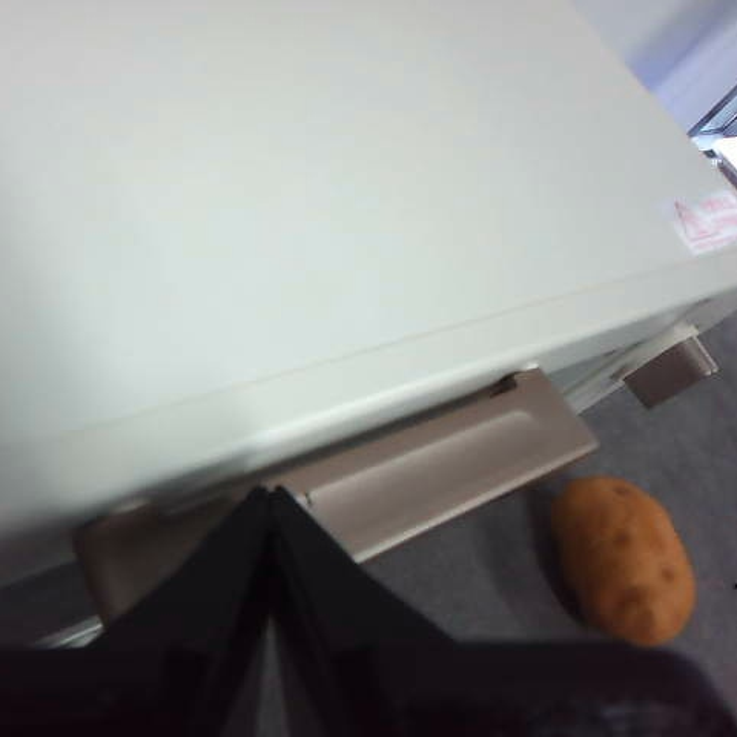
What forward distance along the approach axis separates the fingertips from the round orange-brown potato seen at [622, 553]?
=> 20.0 cm.
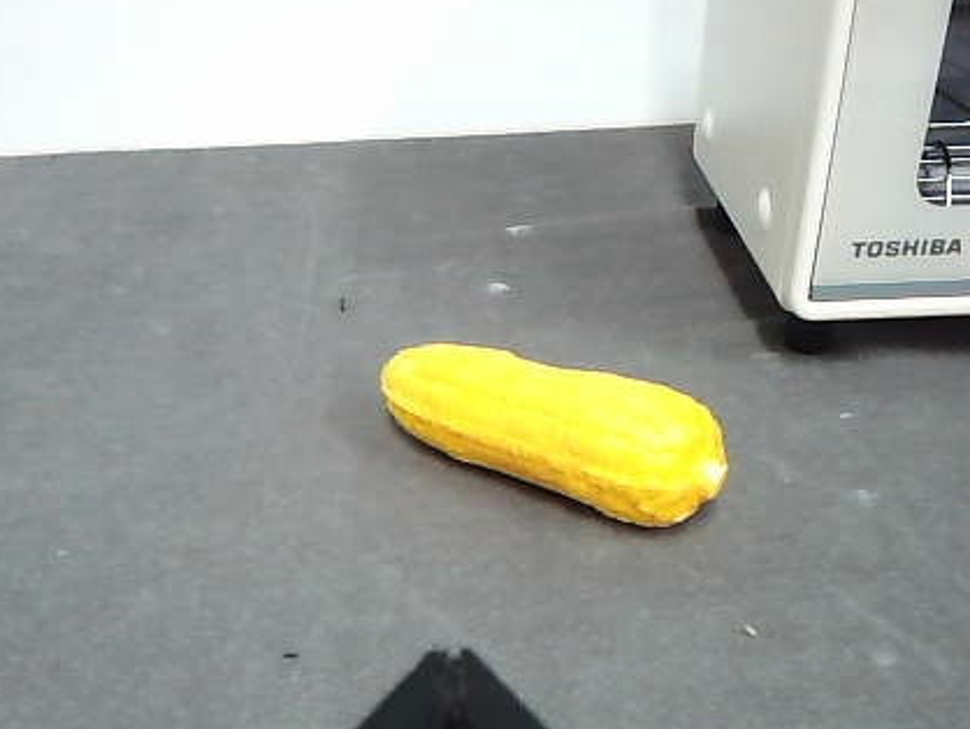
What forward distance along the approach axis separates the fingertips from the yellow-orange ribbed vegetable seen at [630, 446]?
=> 20.4 cm.
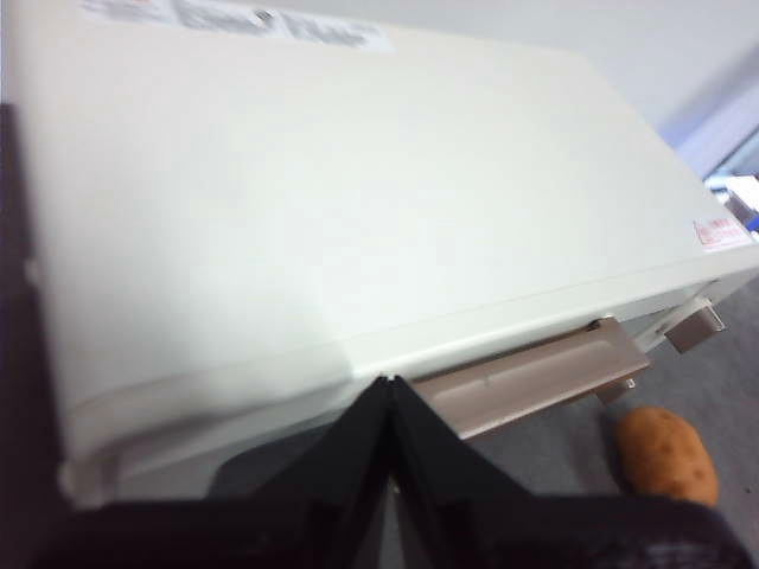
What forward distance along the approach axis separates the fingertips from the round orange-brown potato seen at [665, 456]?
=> 23.0 cm.
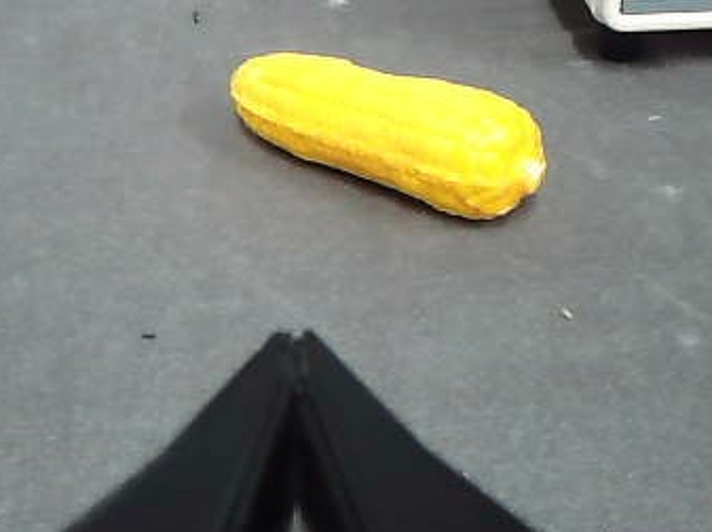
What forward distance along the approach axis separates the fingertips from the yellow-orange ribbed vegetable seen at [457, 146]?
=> 20.4 cm.
